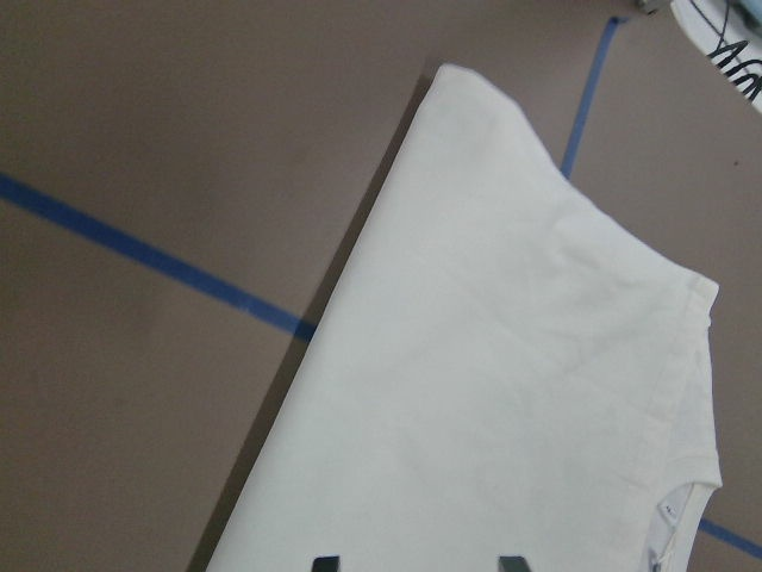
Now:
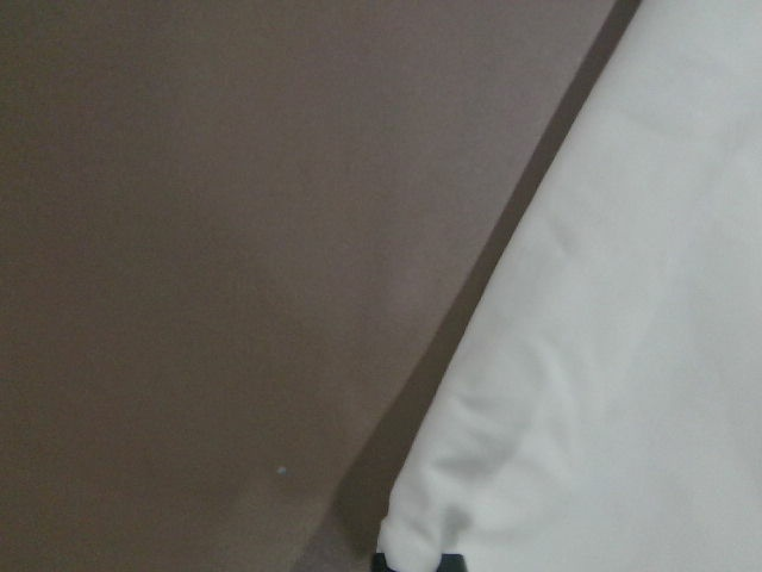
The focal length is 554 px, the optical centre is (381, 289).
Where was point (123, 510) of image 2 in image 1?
out of view
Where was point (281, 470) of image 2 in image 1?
out of view
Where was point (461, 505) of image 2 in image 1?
out of view
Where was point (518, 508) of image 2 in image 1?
out of view
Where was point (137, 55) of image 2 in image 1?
out of view
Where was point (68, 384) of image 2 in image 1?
out of view
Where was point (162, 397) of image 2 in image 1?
out of view
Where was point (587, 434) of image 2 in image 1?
out of view
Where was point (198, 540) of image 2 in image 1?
out of view
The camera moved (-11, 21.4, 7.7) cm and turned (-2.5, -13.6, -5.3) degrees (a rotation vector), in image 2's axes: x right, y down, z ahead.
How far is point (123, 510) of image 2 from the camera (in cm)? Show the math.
Same point in image 1: out of view, so can't triangulate
Depth ≈ 14.8 cm
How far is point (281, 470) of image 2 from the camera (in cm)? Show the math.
Same point in image 1: out of view, so can't triangulate
Depth ≈ 15.9 cm
